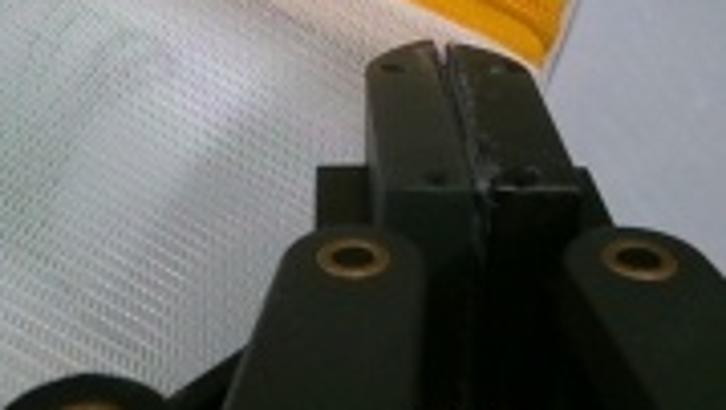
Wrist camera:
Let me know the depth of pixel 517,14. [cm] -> I'd estimate 12.1 centimetres.
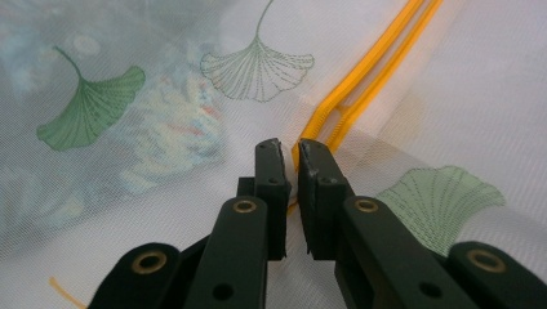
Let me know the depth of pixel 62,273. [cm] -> I'd estimate 11.1 centimetres.
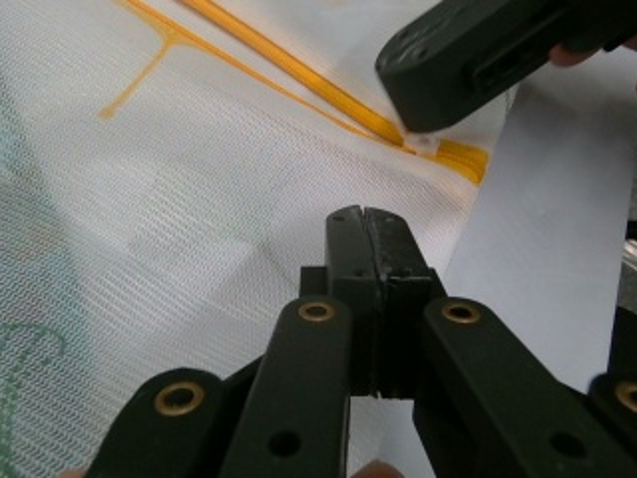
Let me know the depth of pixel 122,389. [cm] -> I'd estimate 8.1 centimetres.
